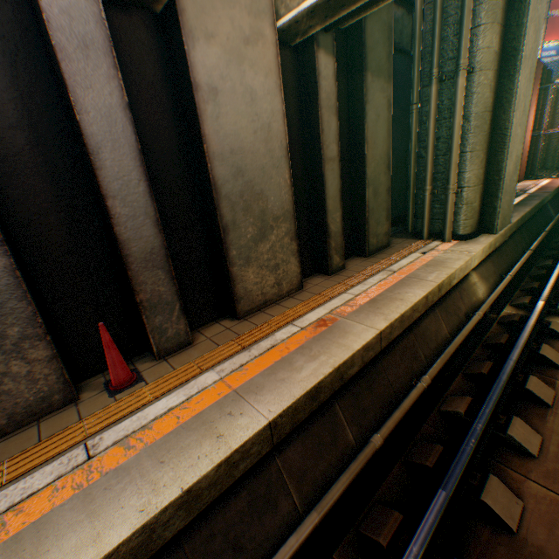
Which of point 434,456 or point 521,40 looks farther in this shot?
point 521,40

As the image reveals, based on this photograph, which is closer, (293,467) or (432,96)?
(293,467)

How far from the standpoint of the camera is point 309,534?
2848mm

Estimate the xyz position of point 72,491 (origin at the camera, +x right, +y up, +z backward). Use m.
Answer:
(-1.67, -1.71, -2.25)

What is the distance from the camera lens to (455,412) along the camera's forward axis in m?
3.80

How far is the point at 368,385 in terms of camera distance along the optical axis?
3.79m

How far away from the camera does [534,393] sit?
12.8 feet

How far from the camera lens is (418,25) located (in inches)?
270

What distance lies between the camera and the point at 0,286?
8.70 feet

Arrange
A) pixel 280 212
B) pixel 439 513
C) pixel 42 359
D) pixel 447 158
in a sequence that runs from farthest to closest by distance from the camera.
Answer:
1. pixel 447 158
2. pixel 280 212
3. pixel 42 359
4. pixel 439 513

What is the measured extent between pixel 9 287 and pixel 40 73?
2.17 metres

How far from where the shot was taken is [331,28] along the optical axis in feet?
15.0

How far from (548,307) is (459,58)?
5557mm

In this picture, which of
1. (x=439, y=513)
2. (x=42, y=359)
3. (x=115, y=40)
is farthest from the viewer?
(x=115, y=40)

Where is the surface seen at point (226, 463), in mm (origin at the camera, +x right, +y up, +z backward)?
(-453, -1578, -2398)

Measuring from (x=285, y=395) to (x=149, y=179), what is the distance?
2.92 meters

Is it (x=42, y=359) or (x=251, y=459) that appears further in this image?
(x=42, y=359)

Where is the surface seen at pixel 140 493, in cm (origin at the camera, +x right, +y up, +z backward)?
(-108, -166, -217)

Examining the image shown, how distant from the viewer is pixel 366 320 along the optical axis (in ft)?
13.6

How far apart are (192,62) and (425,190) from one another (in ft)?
20.1

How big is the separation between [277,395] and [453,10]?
8484 millimetres

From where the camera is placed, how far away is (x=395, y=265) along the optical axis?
20.0 feet

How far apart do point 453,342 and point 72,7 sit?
21.7ft
